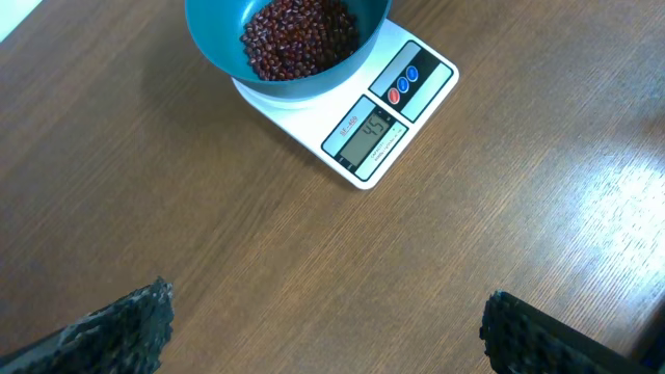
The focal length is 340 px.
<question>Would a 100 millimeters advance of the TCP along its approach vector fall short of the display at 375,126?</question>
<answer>yes</answer>
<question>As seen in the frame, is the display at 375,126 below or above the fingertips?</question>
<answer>The display at 375,126 appears above the fingertips in the frame.</answer>
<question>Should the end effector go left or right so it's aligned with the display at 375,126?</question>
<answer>My answer: right.</answer>
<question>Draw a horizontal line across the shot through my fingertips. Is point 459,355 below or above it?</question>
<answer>Point 459,355 appears below the fingertips in the shot.</answer>
